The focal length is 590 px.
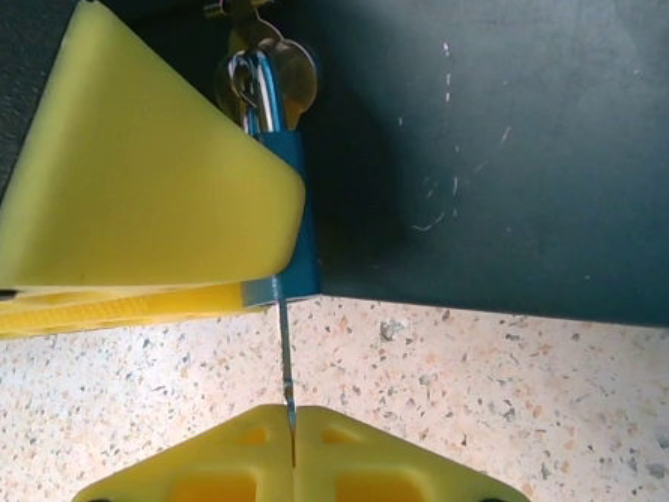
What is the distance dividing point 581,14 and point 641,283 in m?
0.037

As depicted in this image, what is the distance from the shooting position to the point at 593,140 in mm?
81

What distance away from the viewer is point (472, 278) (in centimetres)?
9.5

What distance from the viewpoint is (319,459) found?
75 millimetres

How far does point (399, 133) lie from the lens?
0.092m

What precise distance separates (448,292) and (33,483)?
23.9 cm

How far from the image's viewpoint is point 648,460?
154mm

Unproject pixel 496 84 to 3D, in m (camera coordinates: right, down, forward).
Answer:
(0.023, -0.024, 0.085)

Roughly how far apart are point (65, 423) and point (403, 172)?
23.2cm

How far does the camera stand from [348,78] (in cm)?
9.3

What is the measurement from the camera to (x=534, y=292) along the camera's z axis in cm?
9.1

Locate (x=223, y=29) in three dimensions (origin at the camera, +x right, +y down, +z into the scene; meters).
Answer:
(-0.020, -0.039, 0.100)

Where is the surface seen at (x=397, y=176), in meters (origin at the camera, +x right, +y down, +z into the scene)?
(0.010, -0.012, 0.094)

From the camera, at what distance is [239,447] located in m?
0.077

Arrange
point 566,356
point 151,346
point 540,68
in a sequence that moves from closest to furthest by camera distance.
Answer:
point 540,68
point 566,356
point 151,346

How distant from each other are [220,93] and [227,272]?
0.128 ft

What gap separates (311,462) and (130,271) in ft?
0.106

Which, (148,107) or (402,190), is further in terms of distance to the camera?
(402,190)

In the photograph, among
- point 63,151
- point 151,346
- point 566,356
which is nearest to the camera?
point 63,151

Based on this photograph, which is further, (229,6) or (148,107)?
(229,6)

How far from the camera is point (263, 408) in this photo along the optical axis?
9.0cm

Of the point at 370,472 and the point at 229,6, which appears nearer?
the point at 370,472

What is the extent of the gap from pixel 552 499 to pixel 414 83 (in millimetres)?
123
